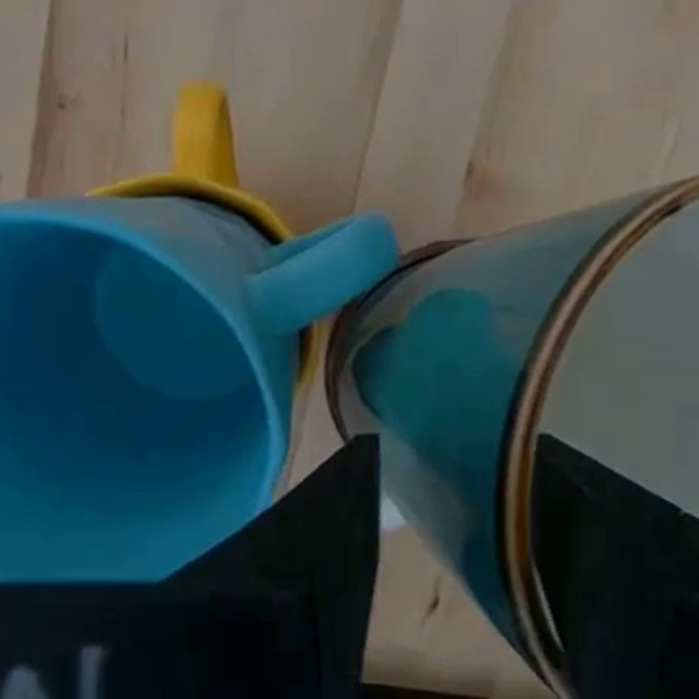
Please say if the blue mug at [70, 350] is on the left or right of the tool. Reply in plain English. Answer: With the gripper as reference, the blue mug at [70, 350] sits to the left.
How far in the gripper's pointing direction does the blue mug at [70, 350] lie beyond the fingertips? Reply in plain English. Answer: The axial distance from the jaws to the blue mug at [70, 350] is 7.8 cm.
